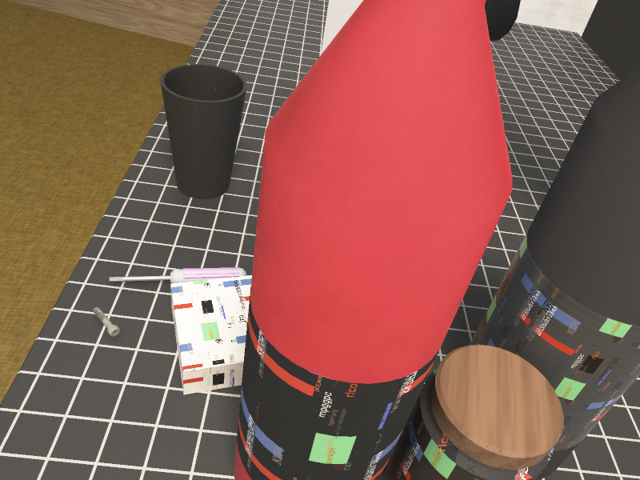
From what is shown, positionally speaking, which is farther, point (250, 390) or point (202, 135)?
point (202, 135)

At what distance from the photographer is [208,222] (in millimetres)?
507

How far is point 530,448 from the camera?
252mm

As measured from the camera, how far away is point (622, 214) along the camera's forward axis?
9.17 inches

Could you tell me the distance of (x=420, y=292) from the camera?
0.592 feet

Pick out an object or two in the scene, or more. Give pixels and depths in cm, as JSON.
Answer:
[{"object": "cup", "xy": [203, 126], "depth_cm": 47.1}, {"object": "box", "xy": [211, 331], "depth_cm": 37.9}]

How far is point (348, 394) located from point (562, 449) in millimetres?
193

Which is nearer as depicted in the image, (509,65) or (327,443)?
(327,443)

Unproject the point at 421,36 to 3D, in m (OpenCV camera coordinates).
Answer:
(0.028, -0.055, 0.149)

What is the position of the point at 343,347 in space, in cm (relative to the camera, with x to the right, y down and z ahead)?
(0.8, 3.9, 19.7)

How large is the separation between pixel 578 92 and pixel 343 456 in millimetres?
827

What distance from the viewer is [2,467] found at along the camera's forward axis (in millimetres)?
317

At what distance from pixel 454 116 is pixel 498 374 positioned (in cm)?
17.2

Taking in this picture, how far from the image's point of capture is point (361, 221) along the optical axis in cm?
16.1

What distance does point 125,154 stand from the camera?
217.5 cm

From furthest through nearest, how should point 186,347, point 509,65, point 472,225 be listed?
point 509,65, point 186,347, point 472,225

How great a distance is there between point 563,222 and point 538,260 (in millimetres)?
27

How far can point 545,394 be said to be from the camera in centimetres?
27.6
